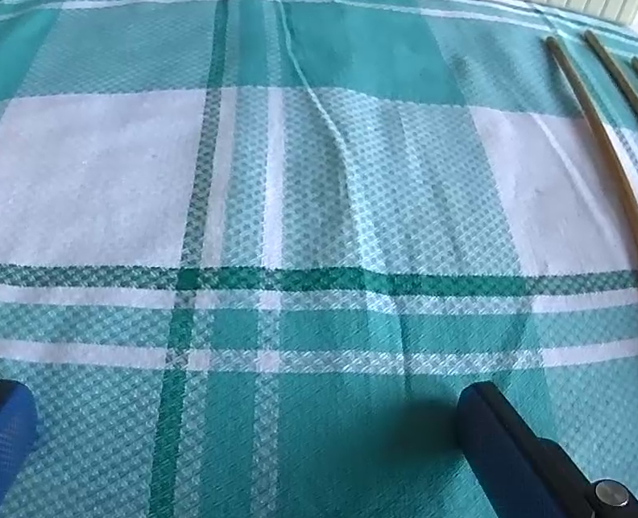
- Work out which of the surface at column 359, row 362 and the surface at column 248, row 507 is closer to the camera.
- the surface at column 248, row 507
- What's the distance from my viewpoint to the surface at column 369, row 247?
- 0.138 metres
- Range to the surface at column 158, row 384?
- 0.109 metres
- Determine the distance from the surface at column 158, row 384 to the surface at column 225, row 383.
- 0.016 metres
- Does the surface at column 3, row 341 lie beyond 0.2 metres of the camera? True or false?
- false
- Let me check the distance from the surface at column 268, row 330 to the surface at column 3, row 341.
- 0.069 metres
